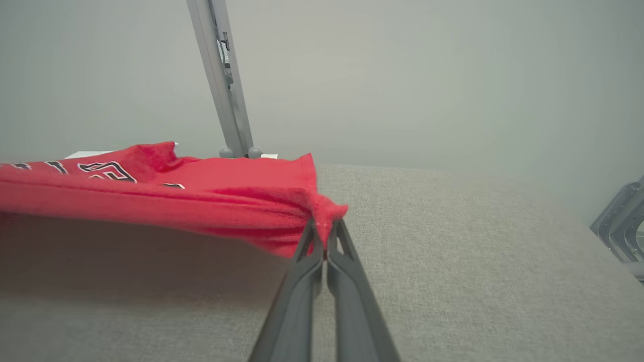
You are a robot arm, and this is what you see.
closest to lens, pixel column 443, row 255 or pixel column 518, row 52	Pixel column 443, row 255.
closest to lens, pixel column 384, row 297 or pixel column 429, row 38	Pixel column 384, row 297.
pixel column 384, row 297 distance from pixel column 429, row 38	0.476 m.
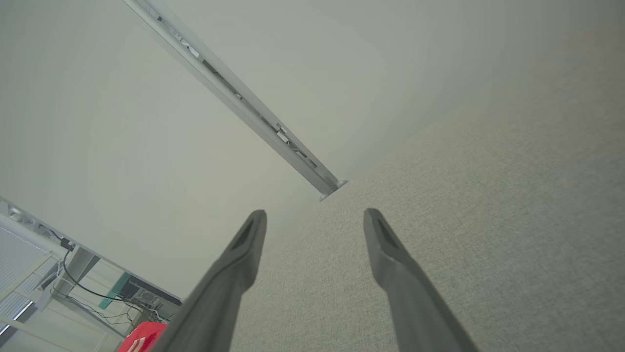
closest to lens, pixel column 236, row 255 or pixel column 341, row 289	Pixel column 236, row 255.
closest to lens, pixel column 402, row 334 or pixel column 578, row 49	Pixel column 402, row 334.
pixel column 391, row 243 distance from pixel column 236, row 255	0.054 m.
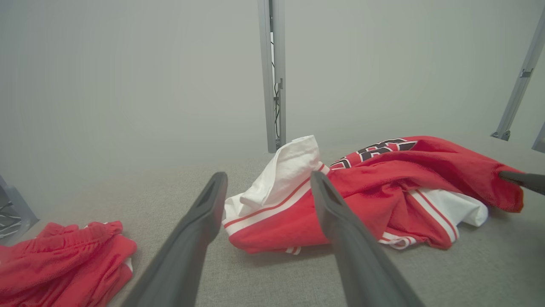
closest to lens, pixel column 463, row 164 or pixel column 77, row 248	Pixel column 77, row 248.
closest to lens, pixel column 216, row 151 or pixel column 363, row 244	Pixel column 363, row 244.
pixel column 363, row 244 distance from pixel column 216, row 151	0.710 m.
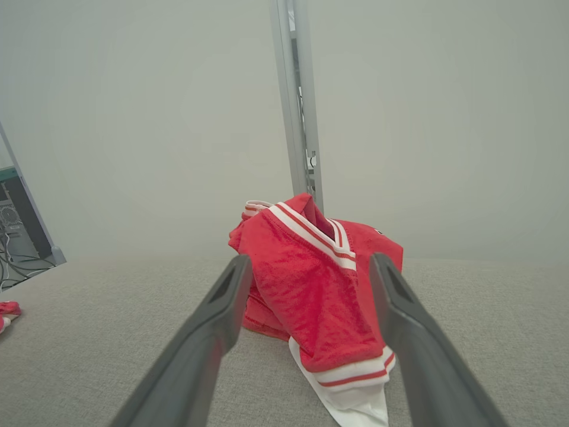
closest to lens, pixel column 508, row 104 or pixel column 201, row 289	Pixel column 201, row 289.
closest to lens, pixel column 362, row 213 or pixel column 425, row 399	Pixel column 425, row 399.
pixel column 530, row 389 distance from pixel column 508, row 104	0.536 m.
